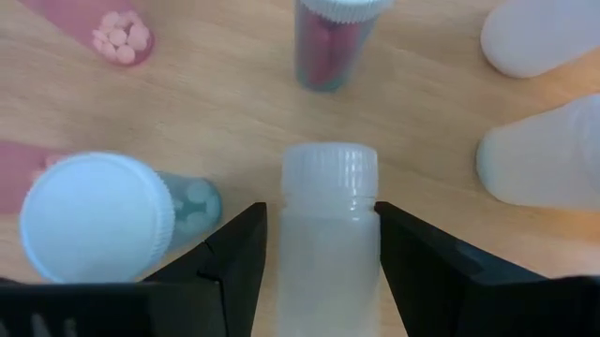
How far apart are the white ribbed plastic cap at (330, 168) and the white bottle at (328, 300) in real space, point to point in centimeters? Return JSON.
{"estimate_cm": 3.5}
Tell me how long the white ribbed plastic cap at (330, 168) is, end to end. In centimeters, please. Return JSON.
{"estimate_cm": 2.8}
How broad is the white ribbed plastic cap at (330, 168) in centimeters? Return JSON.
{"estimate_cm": 1.5}
